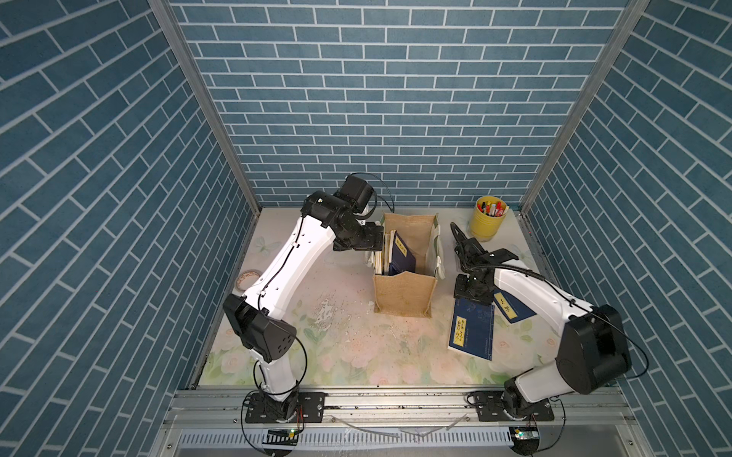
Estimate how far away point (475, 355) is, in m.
0.839
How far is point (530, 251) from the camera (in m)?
1.103
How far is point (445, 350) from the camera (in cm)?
85.0
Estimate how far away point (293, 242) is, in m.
0.487
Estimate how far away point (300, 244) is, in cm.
48.6
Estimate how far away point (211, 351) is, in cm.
84.9
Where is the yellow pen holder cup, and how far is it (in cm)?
(490, 211), 106.5 cm
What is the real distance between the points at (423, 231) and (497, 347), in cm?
42.2
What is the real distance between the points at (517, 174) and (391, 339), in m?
0.821
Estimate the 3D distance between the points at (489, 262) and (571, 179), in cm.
61.5
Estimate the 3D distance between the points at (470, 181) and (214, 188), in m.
0.965
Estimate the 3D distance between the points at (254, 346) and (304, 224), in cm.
22.9
